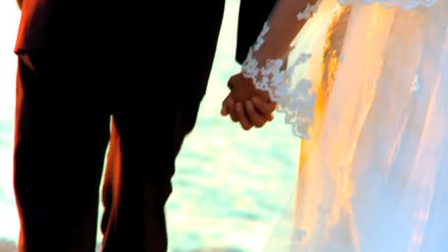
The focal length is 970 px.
Input: I'm curious how wide the dark suit trousers @ [85, 136] is. (in feet)
Output: Roughly 1.4 ft
Input: What's the distance to the dark suit trousers @ [85, 136] from the camera position (feet)?
Output: Roughly 7.6 ft
